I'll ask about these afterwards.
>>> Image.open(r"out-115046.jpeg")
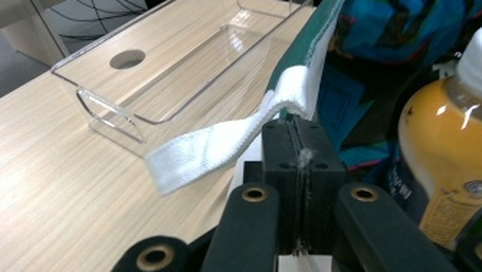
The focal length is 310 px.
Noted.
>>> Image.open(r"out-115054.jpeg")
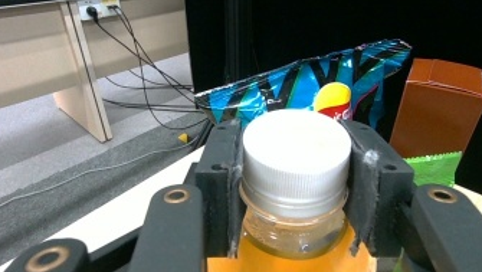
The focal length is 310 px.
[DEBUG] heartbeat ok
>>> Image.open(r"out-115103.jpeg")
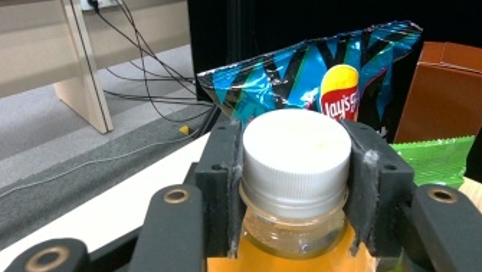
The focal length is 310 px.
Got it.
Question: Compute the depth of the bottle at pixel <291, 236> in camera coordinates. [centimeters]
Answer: 7.6

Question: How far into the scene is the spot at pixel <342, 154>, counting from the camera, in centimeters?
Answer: 7.5

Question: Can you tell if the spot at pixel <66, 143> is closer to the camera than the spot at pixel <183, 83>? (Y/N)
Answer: Y

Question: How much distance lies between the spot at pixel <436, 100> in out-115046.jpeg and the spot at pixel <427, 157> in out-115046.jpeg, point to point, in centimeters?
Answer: 2.5

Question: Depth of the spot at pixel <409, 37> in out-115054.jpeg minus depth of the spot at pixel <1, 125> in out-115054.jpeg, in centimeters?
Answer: -88.8

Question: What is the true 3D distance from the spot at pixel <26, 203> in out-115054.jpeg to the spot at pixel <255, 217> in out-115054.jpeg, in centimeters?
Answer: 153.1

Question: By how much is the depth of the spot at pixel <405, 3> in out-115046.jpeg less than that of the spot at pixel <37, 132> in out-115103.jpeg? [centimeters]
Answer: 149.9

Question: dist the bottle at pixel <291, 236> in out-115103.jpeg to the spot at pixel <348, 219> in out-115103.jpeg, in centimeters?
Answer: 1.7

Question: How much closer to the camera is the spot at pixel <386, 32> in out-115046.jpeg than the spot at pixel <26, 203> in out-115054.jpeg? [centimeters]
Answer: 116.2

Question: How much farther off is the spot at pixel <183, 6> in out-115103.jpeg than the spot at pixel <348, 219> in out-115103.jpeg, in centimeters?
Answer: 150.6

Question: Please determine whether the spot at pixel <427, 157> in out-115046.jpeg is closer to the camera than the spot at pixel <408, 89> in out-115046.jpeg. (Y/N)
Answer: Y

